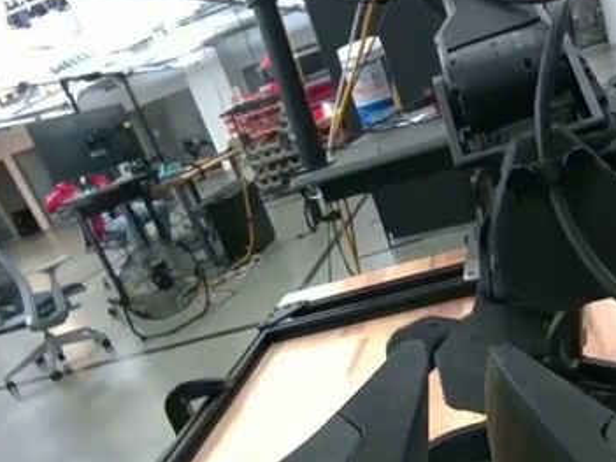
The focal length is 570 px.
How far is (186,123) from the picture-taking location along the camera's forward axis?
18.122ft

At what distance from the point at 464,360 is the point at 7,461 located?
3.257 metres

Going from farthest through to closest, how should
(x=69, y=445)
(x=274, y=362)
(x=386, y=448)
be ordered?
(x=69, y=445)
(x=274, y=362)
(x=386, y=448)

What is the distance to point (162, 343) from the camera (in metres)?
3.733

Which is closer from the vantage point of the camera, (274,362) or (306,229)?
(274,362)

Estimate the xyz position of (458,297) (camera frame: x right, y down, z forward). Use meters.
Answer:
(0.193, 0.085, 0.702)

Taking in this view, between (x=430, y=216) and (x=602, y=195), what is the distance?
3.206 metres

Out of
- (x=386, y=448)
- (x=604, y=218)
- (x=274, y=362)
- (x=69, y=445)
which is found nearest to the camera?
(x=386, y=448)

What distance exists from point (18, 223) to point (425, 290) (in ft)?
18.383

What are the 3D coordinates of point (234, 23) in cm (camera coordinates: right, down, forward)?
(-64.0, -189.2, 551.3)

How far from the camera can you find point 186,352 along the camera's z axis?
343.5cm

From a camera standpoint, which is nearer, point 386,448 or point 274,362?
point 386,448

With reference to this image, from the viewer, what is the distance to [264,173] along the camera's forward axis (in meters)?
5.191

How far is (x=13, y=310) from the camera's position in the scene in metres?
3.865

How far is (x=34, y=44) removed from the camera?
17.622 feet

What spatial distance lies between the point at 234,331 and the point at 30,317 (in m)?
1.261

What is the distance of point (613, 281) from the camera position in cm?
21.6

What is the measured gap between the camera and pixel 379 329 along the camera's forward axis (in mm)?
712

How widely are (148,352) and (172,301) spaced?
46.5 centimetres

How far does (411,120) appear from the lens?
1.308 m

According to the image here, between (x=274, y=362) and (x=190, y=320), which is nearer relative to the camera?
(x=274, y=362)

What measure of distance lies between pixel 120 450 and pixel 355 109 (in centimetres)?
199.9

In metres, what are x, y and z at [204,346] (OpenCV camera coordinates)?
(-0.580, 0.672, 3.388)
